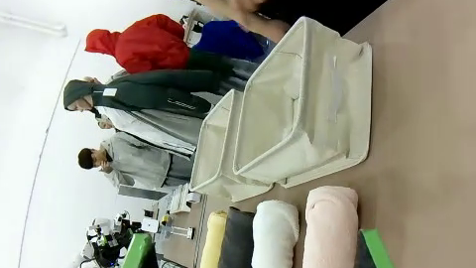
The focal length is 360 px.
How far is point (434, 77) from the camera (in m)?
0.440
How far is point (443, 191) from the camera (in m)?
0.388
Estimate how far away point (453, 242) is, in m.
0.353
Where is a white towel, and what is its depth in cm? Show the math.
Pixel: (273, 260)
Edge pixels: (252, 257), (292, 260)
Size in the image = √((292 − 252)² + (260 − 257)²) = 40 px
True size ≈ 7.3 cm
Distance from the camera = focal length × true size / size in the image = 360 × 7.3 / 40 = 65.7 cm
